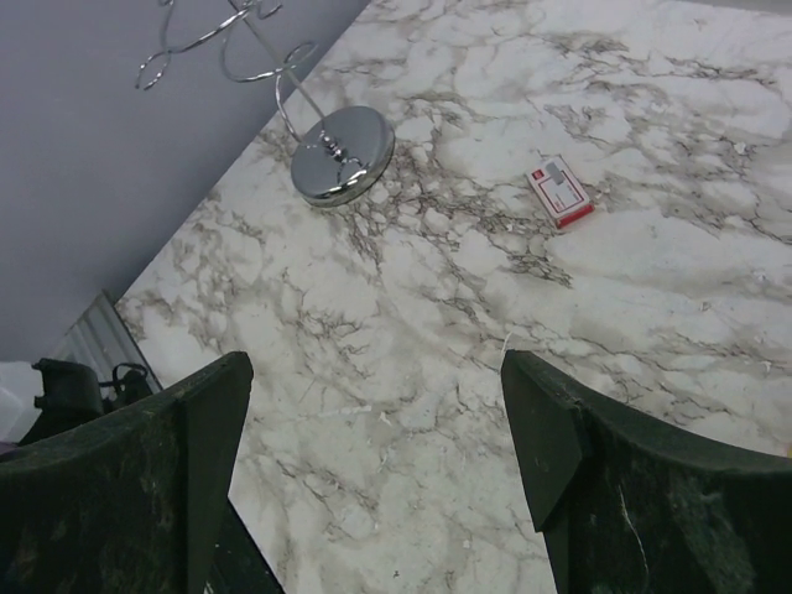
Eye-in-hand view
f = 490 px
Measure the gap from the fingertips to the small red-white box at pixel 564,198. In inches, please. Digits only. 14.2
